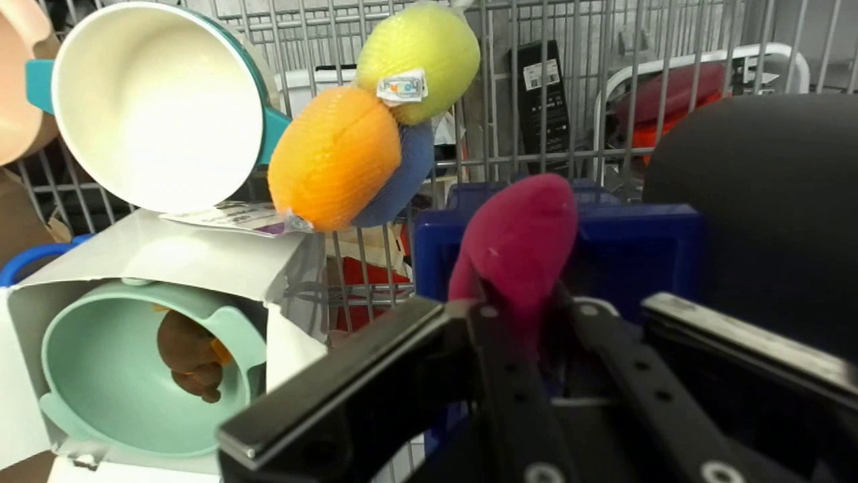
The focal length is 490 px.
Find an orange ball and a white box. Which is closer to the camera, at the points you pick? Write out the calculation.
Orange ball: at (338, 156), depth ≈ 24.3 cm
White box: at (260, 269), depth ≈ 27.6 cm
Compare the depths: 24.3 < 27.6
Closer to the camera: orange ball
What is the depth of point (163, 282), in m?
0.267
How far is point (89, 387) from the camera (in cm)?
29.9
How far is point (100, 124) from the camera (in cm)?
31.2
